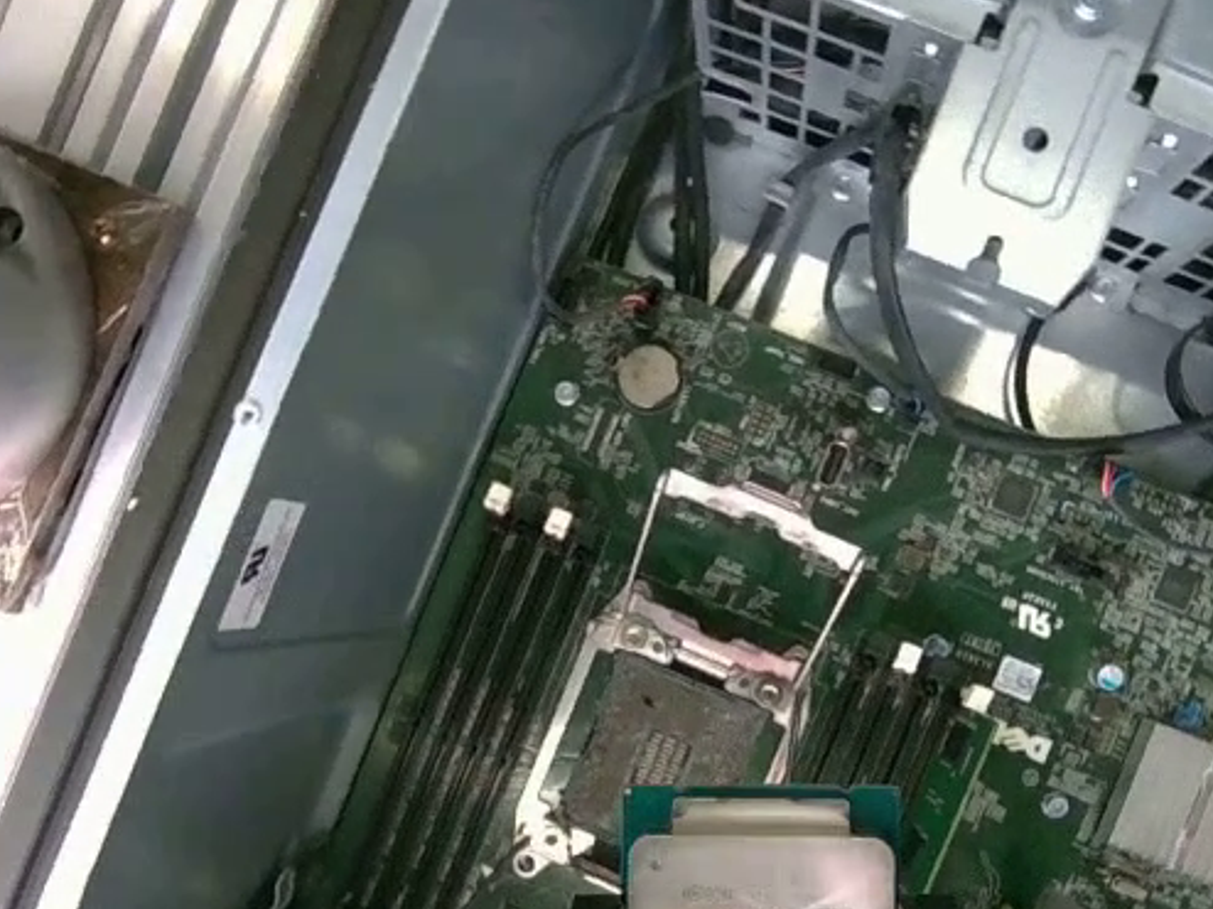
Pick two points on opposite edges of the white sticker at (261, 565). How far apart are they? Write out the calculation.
Real span ≈ 3.0 cm
Endpoints: (236, 631), (286, 503)
Apparent span = sqrt((286 - 236)^2 + (631 - 503)^2) = 137 px
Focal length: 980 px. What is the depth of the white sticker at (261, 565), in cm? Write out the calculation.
Depth = focal length * real span / apparent span = 980 * 3.0 / 137 = 21.5 cm
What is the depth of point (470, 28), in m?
0.188
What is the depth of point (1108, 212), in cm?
23.1
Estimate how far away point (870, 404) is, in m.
0.313
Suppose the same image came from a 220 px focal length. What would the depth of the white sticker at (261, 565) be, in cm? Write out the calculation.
Depth = focal length * real span / apparent span = 220 * 3.0 / 137 = 4.8 cm
